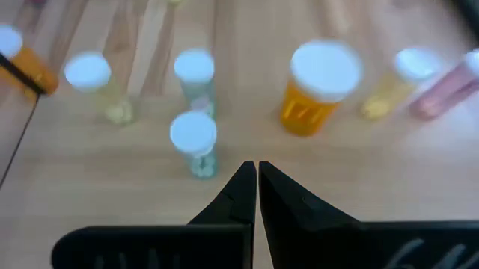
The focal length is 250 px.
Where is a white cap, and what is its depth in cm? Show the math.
Position in the image: (326, 67)
Opposite edges: (300, 46), (353, 90)
Size in the image = √((353 - 300)² + (90 - 46)²) = 69 px
Actual size ≈ 4.4 cm
Distance from the camera = focal length × actual size / size in the image = 250 × 4.4 / 69 = 15.9 cm
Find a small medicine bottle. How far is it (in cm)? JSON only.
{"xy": [88, 75], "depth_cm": 15.7}
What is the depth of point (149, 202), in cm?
18.1
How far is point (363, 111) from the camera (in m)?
0.220
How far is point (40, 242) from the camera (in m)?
0.168
